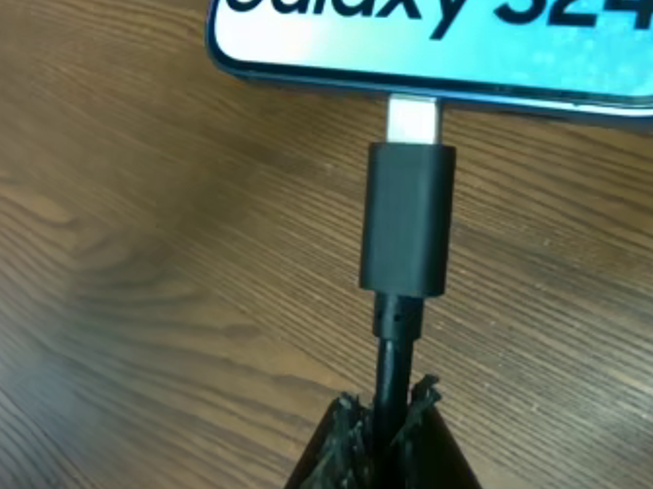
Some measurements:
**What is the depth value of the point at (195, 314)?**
37.1 centimetres

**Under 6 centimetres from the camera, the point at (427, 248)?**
nope

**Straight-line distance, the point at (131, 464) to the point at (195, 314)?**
8.8 centimetres

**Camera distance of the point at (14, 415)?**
43.2 centimetres

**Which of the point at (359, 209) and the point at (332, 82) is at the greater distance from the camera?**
the point at (359, 209)

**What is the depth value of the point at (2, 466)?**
42.6 centimetres

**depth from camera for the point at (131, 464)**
36.9 centimetres

